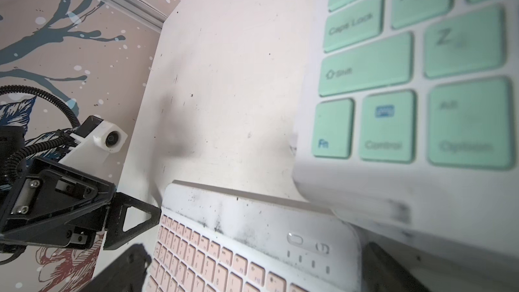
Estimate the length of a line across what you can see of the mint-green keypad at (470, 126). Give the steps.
Physical size ~ 1.9 cm
Edges: (469, 82), (471, 167)
Apparent size = sqrt((471 - 469)**2 + (167 - 82)**2) = 85 px
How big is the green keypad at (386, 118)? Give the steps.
Physical size ~ 1.9 cm
Edges: (385, 160), (387, 93)
Apparent size = sqrt((387 - 385)**2 + (160 - 93)**2) = 67 px
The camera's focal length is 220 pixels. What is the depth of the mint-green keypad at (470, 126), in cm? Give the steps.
Distance from the camera = focal length * physical size / apparent size = 220 * 1.9 / 85 = 4.9 cm
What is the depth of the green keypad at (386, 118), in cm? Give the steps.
Distance from the camera = focal length * physical size / apparent size = 220 * 1.9 / 67 = 6.2 cm
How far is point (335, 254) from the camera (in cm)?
10.1
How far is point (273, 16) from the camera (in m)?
0.200
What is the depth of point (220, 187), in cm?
19.3
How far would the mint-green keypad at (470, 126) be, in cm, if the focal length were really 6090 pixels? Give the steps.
Distance from the camera = focal length * physical size / apparent size = 6090 * 1.9 / 85 = 136.1 cm
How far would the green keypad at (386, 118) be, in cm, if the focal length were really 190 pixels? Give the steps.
Distance from the camera = focal length * physical size / apparent size = 190 * 1.9 / 67 = 5.4 cm
